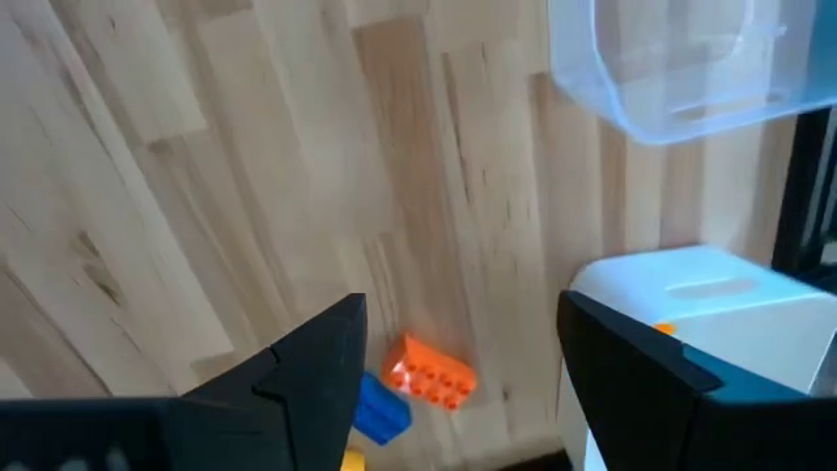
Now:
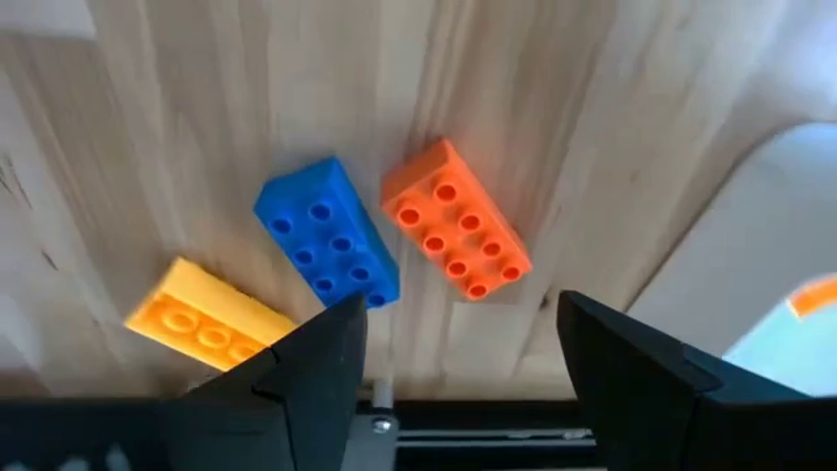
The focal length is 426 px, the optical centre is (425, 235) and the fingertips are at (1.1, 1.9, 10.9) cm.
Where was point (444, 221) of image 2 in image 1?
[417, 380]
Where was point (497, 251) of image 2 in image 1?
[451, 384]
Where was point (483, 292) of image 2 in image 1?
[455, 406]
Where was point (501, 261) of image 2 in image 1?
[457, 386]
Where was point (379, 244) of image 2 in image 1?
[391, 397]
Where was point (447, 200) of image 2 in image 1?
[413, 370]
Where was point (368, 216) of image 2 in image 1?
[382, 386]
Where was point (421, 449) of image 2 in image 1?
out of view
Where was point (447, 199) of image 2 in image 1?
[413, 369]
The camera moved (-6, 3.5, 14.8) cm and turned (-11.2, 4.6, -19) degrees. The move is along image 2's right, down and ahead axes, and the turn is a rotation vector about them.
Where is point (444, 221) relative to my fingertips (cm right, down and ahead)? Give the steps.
In image 1: (417, 380)
Lens distortion: small
With the camera's turn undone = (417, 380) rotated by (11.2, -4.6, 19) degrees = (352, 279)
Shift in x = 352 - 444 = -92 px
Pixels from centre = 352 - 425 = -73 px
Depth = (focal length * move right - pixels from centre * move ahead) / shift = (426 * (-6) - (-73) * 14.8) / (-92) = (-2556 - (-1080.4)) / (-92) = -1475.6 / (-92) = 16.0 cm
Right of the camera = (x - centre x) * depth / focal length = (444 - 425) * 16.0 / 426 = 0.7 cm
Down from the camera = (y - centre y) * depth / focal length = (221 - 235) * 16.0 / 426 = -0.5 cm
Offset = (right, down, depth) - fingertips = (0.7, -0.5, 16.0) - (1.1, 1.9, 10.9) = (-0.4, -2.4, 5.1) cm
Between the fingers? no
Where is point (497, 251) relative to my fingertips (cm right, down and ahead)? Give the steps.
In image 1: (451, 384)
Lens distortion: small
With the camera's turn undone = (451, 384) rotated by (11.2, -4.6, 19) degrees = (382, 292)
Shift in x = 382 - 497 = -115 px
Pixels from centre = 382 - 425 = -43 px
Depth = (focal length * move right - pixels from centre * move ahead) / shift = (426 * (-6) - (-43) * 14.8) / (-115) = (-2556 - (-636.4)) / (-115) = -1919.6 / (-115) = 16.7 cm
Right of the camera = (x - centre x) * depth / focal length = (497 - 425) * 16.7 / 426 = 2.8 cm
Down from the camera = (y - centre y) * depth / focal length = (251 - 235) * 16.7 / 426 = 0.6 cm
Offset = (right, down, depth) - fingertips = (2.8, 0.6, 16.7) - (1.1, 1.9, 10.9) = (1.7, -1.3, 5.8) cm
Between the fingers? no
